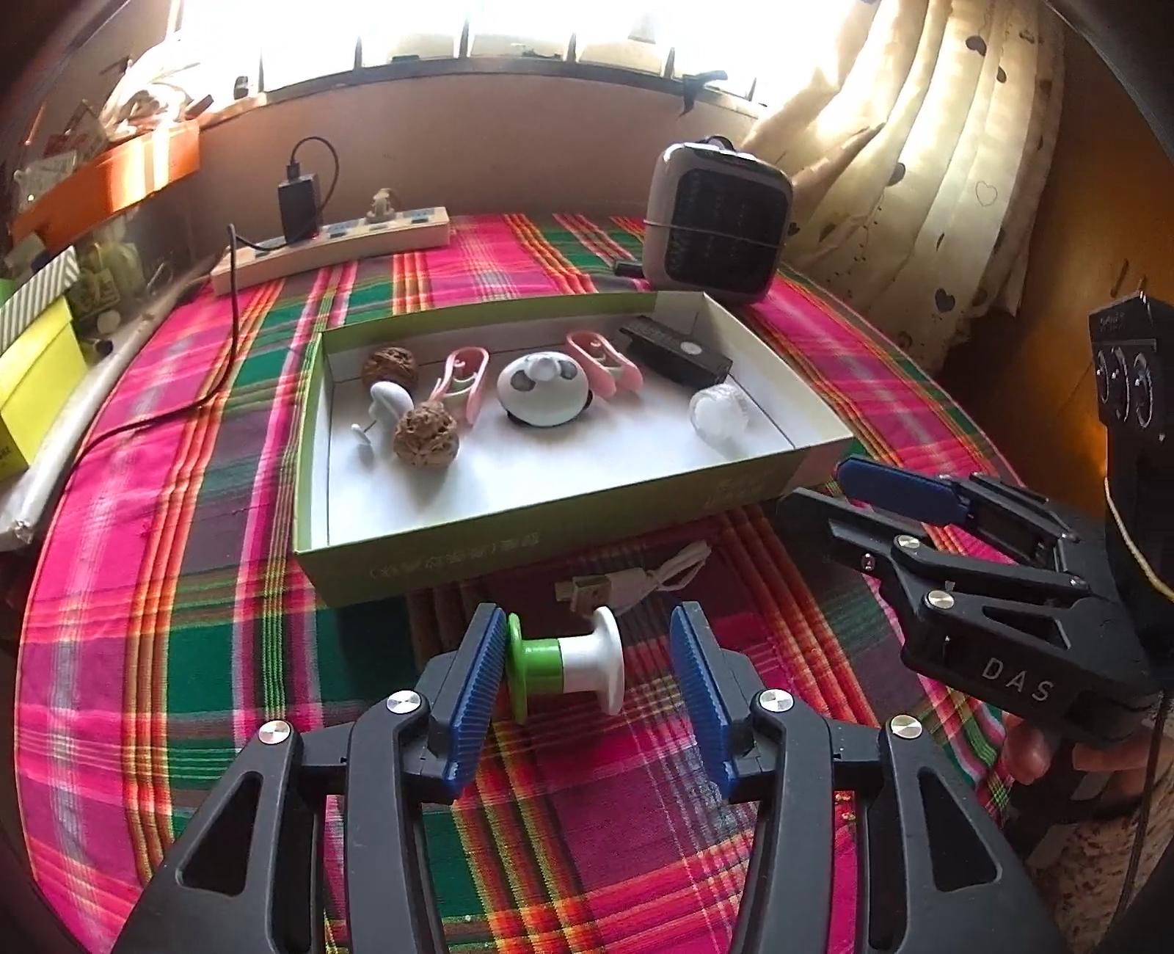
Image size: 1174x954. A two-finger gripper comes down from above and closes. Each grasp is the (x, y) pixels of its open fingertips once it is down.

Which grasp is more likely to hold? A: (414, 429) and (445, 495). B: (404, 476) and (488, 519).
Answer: A

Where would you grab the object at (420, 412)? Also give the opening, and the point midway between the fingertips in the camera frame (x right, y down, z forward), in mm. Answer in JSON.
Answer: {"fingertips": [[401, 508], [462, 417]], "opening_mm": 59, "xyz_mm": [-66, -18, 188]}

